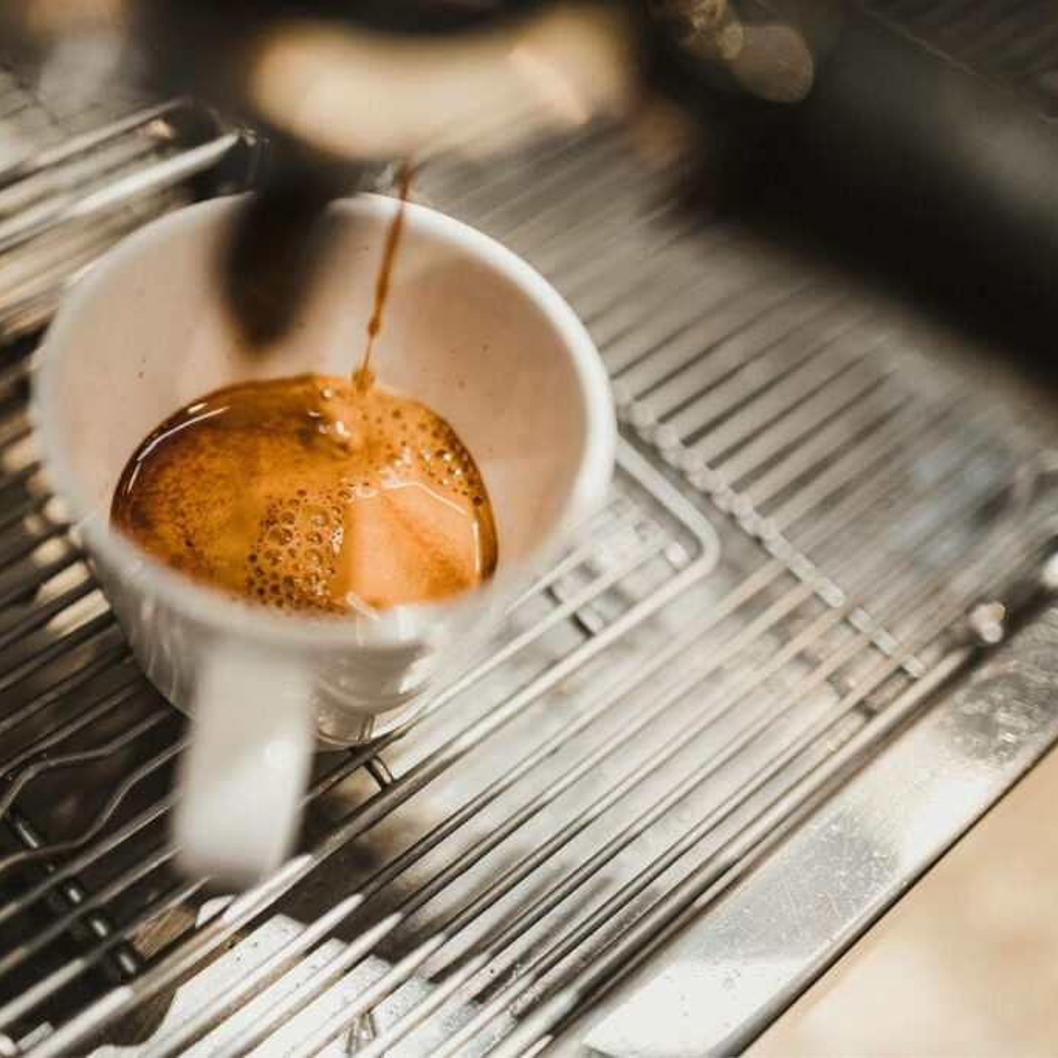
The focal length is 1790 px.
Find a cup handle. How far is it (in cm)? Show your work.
Pixel: (245, 766)
Endpoints: (230, 882), (257, 654)
Apparent size = √((257 - 230)² + (882 - 654)²) = 230 px
Real size ≈ 3.2 cm
Distance from the camera = focal length · real size / apparent size = 1790 · 3.2 / 230 = 24.9 cm
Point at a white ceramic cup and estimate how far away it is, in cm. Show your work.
Pixel: (419, 352)
Endpoints: (180, 862), (419, 209)
Apparent size = √((419 - 180)² + (862 - 209)²) = 695 px
Real size ≈ 9.5 cm
Distance from the camera = focal length · real size / apparent size = 1790 · 9.5 / 695 = 24.5 cm
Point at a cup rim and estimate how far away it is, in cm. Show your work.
Pixel: (319, 625)
Endpoints: (44, 463), (614, 420)
Apparent size = √((614 - 44)² + (463 - 420)²) = 572 px
Real size ≈ 7.3 cm
Distance from the camera = focal length · real size / apparent size = 1790 · 7.3 / 572 = 22.8 cm
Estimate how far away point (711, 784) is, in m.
0.260
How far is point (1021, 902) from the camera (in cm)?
27.1
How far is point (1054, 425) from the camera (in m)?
0.302
